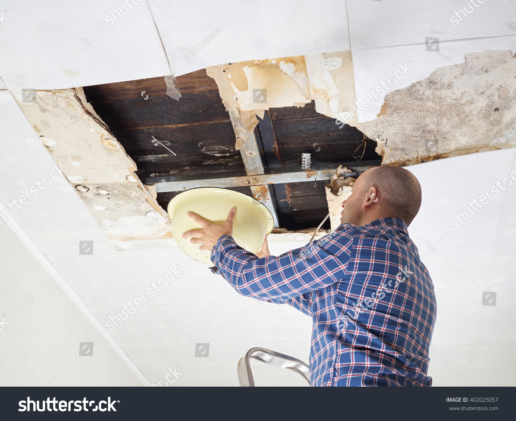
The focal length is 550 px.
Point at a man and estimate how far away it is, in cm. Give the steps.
Pixel: (348, 284)
Endpoints: (189, 213), (429, 343)
Size in the image = sqrt((429 - 189)^2 + (343 - 213)^2) = 273 px
True size ≈ 98.0 cm
Depth = focal length * true size / size in the image = 550 * 98.0 / 273 = 197.4 cm
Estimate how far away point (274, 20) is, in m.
2.130
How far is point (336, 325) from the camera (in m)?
1.968
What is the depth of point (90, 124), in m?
2.472
